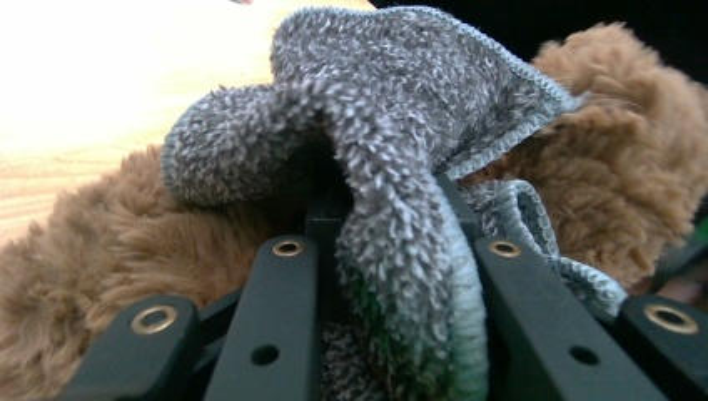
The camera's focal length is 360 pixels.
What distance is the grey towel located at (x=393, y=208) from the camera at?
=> about 7.0 centimetres
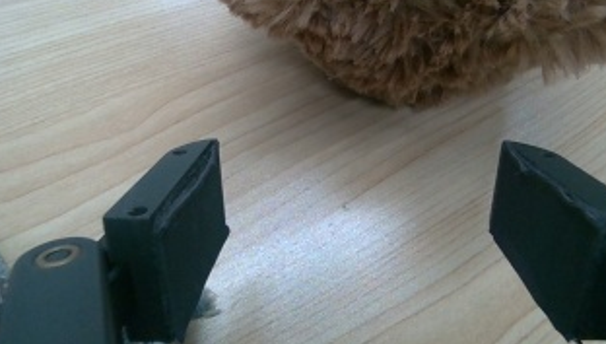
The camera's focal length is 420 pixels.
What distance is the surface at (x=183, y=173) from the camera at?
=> about 8.7 centimetres
